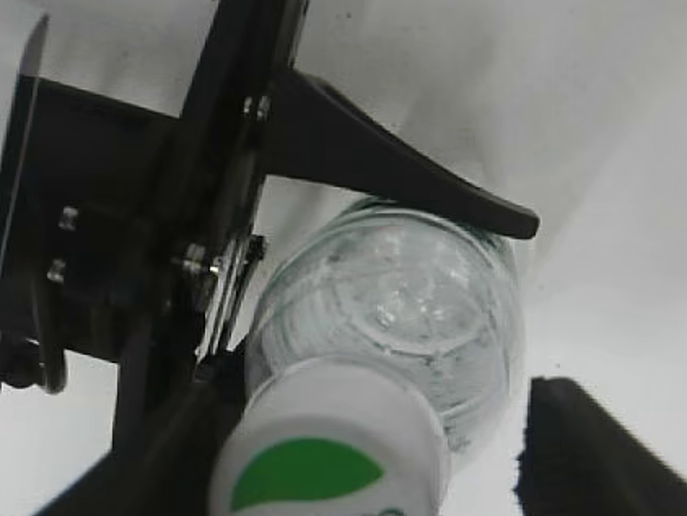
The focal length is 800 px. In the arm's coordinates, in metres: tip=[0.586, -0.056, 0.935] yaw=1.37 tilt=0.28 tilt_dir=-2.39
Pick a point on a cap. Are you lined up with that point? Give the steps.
Cap: pixel (331, 487)
Going straight down, the gripper lands at: (374, 442)
Gap right in the picture: about -0.003 m
Gap up in the picture: about 0.000 m
Picture right, in the arm's axes = (cos(yaw), sin(yaw)) = (cos(1.37), sin(1.37)) = (0.199, 0.980)
Picture up, in the arm's axes = (-sin(yaw), cos(yaw)) = (-0.980, 0.199)
Move = gap right * picture right + gap up * picture up = -0.003 * (0.199, 0.980) + 0.000 * (-0.980, 0.199) = (-0.001, -0.003) m
Goal = tip + move = (0.586, -0.056) + (-0.001, -0.003) = (0.585, -0.059) m
Length of the move = sqrt((-0.001)^2 + (-0.003)^2) = 0.003 m
Lined up (within 0.02 m)? 0.003 < 0.02, so yes
